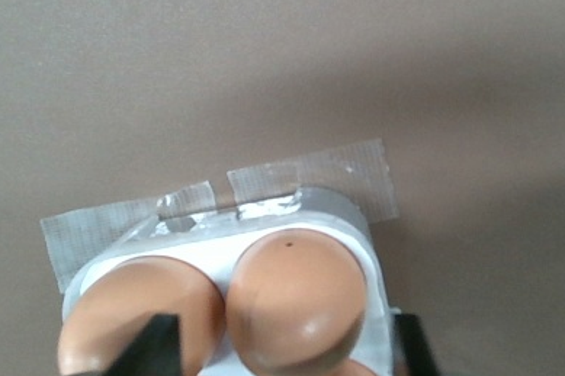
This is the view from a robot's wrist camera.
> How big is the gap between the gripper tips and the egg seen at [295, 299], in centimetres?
about 1.7 cm
